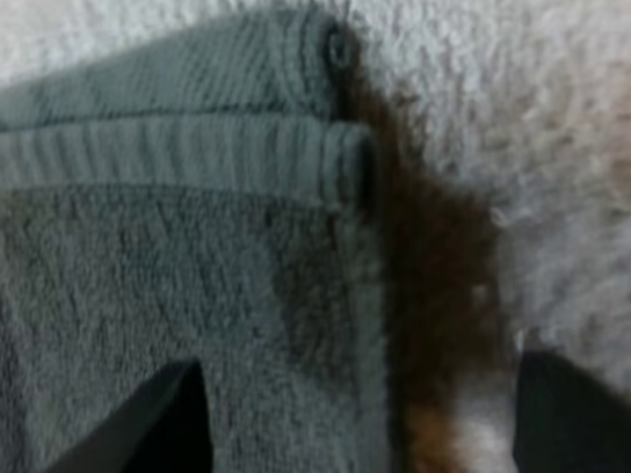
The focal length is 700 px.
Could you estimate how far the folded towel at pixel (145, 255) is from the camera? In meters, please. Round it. 0.15 metres
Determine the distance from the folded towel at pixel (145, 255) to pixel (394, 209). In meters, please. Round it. 0.06 metres
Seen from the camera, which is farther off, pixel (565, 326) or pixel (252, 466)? Pixel (252, 466)
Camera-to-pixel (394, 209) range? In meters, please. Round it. 0.12 metres
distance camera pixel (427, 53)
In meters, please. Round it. 0.11 metres
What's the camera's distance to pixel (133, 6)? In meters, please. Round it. 0.15 metres
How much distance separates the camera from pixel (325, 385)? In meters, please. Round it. 0.13 metres
